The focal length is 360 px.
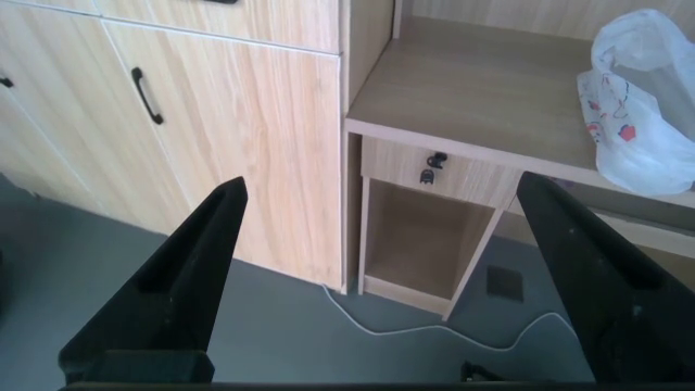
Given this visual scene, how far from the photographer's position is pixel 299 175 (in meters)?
0.711

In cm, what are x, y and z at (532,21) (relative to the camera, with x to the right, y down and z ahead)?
(40.4, -39.5, 76.8)

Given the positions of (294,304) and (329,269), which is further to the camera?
(294,304)

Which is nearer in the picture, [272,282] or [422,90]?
[422,90]

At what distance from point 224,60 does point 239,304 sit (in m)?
0.717

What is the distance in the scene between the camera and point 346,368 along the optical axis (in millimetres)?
942

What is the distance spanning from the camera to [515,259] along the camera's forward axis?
1134mm

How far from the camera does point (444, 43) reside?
0.750 metres

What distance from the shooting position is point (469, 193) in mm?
634

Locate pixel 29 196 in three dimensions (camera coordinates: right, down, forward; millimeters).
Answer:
(-1110, -27, 1249)

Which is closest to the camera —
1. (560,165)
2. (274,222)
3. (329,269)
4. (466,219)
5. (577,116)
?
(560,165)

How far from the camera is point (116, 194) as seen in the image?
3.309 feet

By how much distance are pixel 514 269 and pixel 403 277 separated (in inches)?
15.19

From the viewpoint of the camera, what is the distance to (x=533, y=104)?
2.024ft

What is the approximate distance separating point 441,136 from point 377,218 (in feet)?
1.302

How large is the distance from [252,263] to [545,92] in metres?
0.840

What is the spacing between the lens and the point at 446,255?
1030 millimetres

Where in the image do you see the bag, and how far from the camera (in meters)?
(641, 103), 0.447 meters
